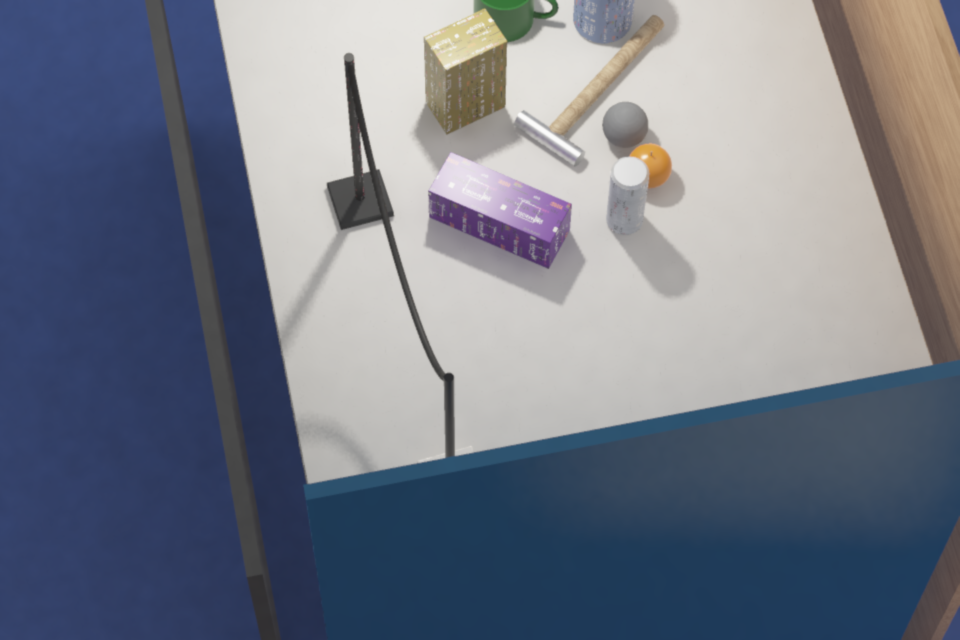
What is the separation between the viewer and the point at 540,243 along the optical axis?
3301 mm

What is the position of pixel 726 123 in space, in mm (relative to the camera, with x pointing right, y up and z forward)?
(358, 286, 3466)

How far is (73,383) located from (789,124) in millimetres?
1461

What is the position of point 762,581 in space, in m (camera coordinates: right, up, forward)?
(0.403, -0.373, 3.403)

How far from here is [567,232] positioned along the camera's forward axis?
132.73 inches

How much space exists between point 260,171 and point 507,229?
1.252 ft

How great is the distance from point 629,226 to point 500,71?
0.287m

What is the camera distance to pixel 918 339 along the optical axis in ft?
10.846

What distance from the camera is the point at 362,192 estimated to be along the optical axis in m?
3.369

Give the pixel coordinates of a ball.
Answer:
(625, 124)

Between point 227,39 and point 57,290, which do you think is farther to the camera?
point 57,290

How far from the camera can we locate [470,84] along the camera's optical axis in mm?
3371

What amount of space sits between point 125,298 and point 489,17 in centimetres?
123.9

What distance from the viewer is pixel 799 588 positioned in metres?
3.463

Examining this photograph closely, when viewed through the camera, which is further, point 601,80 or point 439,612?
point 601,80

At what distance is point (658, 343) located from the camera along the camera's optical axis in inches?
129.97

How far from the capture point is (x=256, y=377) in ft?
13.942
